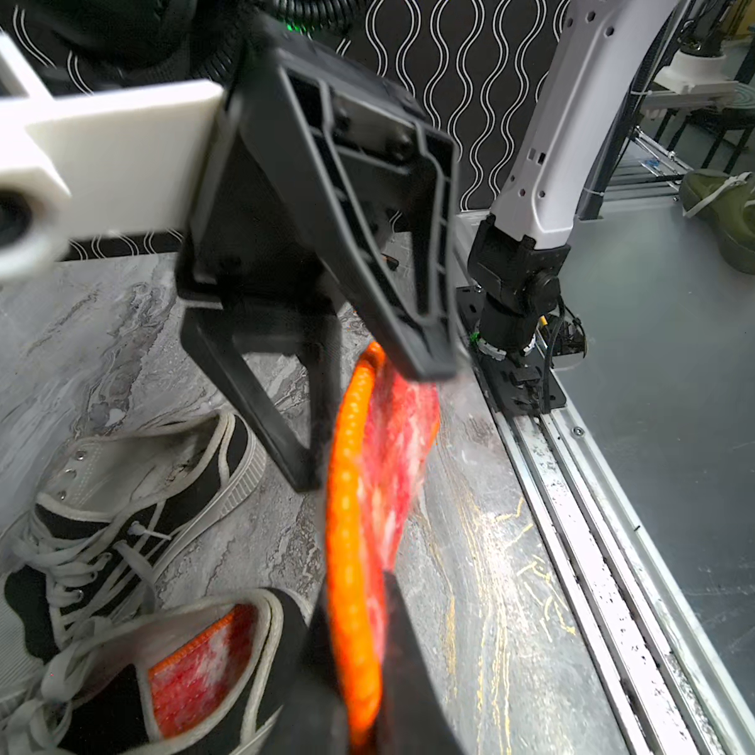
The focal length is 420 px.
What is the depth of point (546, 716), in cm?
28.4
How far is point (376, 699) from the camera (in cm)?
6.1
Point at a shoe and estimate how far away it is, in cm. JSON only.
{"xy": [189, 486], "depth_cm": 31.1}
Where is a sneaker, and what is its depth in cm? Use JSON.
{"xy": [172, 682], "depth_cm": 27.0}
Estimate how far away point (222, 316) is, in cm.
15.5
